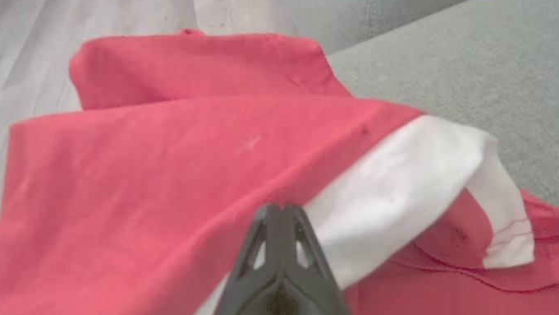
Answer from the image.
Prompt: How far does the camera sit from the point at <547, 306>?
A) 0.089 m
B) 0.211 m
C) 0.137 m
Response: C) 0.137 m

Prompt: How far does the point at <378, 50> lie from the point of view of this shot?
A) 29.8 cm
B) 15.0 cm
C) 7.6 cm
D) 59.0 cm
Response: A) 29.8 cm

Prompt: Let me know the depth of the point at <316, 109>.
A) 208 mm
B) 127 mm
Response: B) 127 mm

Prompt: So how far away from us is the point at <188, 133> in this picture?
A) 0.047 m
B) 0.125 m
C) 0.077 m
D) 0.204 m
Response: B) 0.125 m

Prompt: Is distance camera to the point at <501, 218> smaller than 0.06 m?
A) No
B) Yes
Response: A) No

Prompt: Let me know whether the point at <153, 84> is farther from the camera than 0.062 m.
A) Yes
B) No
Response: A) Yes

